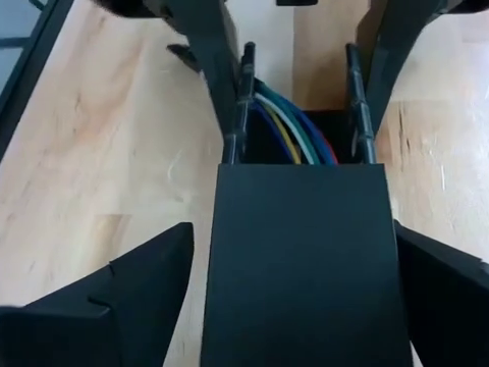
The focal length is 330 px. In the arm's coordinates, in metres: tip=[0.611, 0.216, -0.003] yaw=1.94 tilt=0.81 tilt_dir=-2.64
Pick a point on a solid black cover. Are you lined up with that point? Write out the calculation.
Solid black cover: pixel (301, 266)
Going straight down, the gripper lands at: (297, 240)
Offset right in the picture ≈ 0.002 m
Offset up in the picture ≈ -0.014 m
Picture right, in the arm's axes = (cos(yaw), sin(yaw)) = (cos(1.94), sin(1.94)) = (-0.361, 0.933)
Picture up, in the arm's axes = (-sin(yaw), cos(yaw)) = (-0.933, -0.361)
Move = offset right · picture right + offset up · picture up = 0.002 · (-0.361, 0.933) + (-0.014) · (-0.933, -0.361) = (0.012, 0.007) m
Target = tip + move = (0.611, 0.216) + (0.012, 0.007) = (0.623, 0.223) m
Length of the move = √(0.012² + 0.007²) = 0.014 m
Lined up (within 0.02 m)? 0.014 < 0.02, so yes
